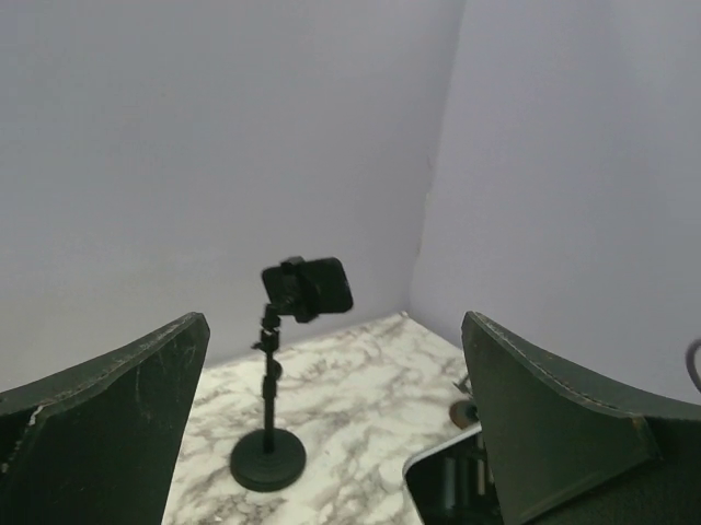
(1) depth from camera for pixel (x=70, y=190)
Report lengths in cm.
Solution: 59.0 cm or so.
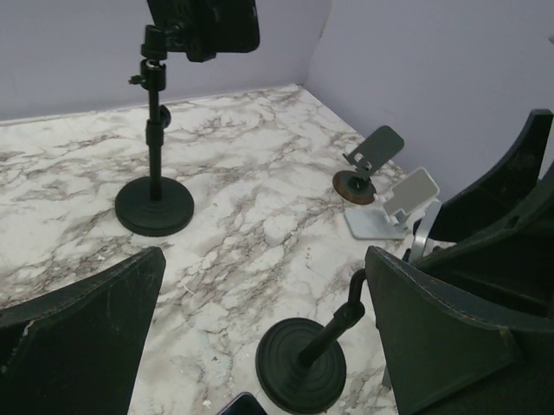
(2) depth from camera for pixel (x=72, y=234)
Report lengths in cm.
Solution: 44.4 cm or so.
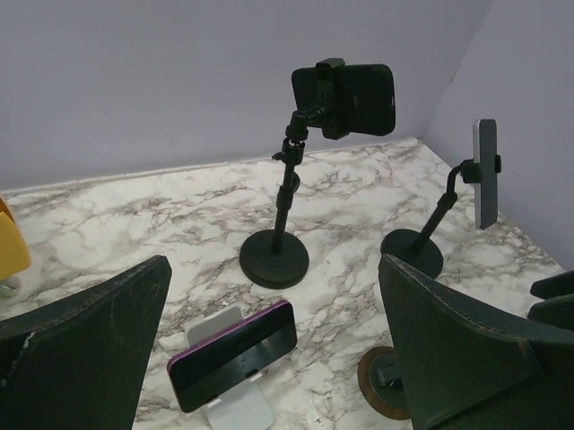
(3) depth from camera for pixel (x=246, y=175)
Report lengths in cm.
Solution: 71.4 cm or so.
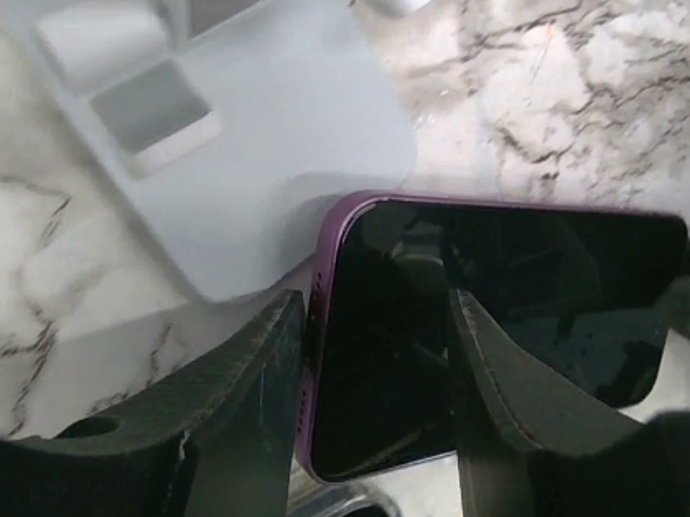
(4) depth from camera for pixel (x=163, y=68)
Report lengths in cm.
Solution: 9.8 cm or so.
